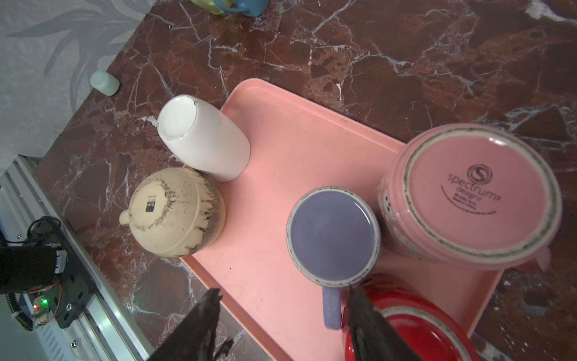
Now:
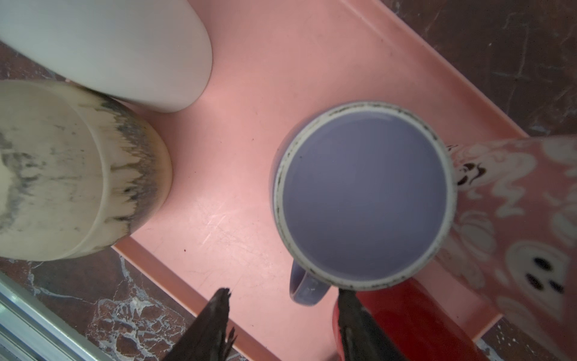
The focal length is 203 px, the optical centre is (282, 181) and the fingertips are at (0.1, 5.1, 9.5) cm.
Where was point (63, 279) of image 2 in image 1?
[151, 298]
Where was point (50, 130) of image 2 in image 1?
[182, 183]
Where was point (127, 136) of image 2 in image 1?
[208, 188]
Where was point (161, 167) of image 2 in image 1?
[221, 207]
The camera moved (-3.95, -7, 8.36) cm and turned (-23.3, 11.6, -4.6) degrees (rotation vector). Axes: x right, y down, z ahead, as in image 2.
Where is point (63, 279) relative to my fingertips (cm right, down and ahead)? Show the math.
Match in image 1: (151, 298)
Lens distortion: small
Without the rotation = (151, 298) rotated by (23.3, -11.6, 4.6) degrees = (101, 202)
Shift in y = 202 - 279 = -77 px
Pixels from centre = 202 - 181 = 21 px
Depth = (focal length * move down - pixels from centre * move ahead) / shift = (203 * (-7) - 21 * 8.36) / (-77) = (-1421 - 175.56) / (-77) = -1596.56 / (-77) = 20.7 cm
Right of the camera ~ -22.4 cm
Down from the camera ~ 9.3 cm
From the fingertips = (right, down, depth) - fingertips = (-22.4, 9.3, 20.7) - (0.1, 5.1, 9.5) = (-22.5, 4.2, 11.2) cm
Between the fingers? no
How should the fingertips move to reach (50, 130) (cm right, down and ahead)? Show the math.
Match in image 1: (182, 183)
Lens distortion: small
Without the rotation = (182, 183) rotated by (23.3, -11.6, 4.6) degrees = (114, 77)
Shift in x = 114 - 50 = 64 px
Pixels from centre = 114 - 282 = -168 px
Depth = (focal length * move right - pixels from centre * move ahead) / shift = (203 * (-3.95) - (-168) * 8.36) / 64 = (-801.85 - (-1404.48)) / 64 = 602.63 / 64 = 9.4 cm
Right of the camera = (x - centre x) * depth / focal length = (50 - 282) * 9.4 / 203 = -10.7 cm
Down from the camera = (y - centre y) * depth / focal length = (130 - 181) * 9.4 / 203 = -2.4 cm
From the fingertips = (right, down, depth) - fingertips = (-10.7, -2.4, 9.4) - (0.1, 5.1, 9.5) = (-10.8, -7.5, -0.1) cm
Between the fingers? no
